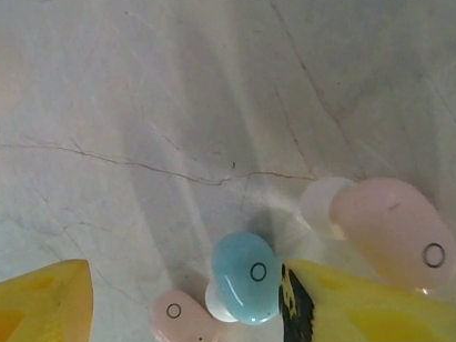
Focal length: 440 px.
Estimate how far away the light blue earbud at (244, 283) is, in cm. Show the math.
True span ≈ 2.0 cm
Opposite edges: (239, 321), (252, 235)
Span in pixels = √((252 − 239)² + (321 − 235)²) = 87 px
Distance from the camera = focal length × true span ÷ span in pixels = 440 × 2.0 ÷ 87 = 10.1 cm
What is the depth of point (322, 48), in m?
0.088
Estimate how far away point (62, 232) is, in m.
0.176
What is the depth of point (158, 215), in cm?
13.4
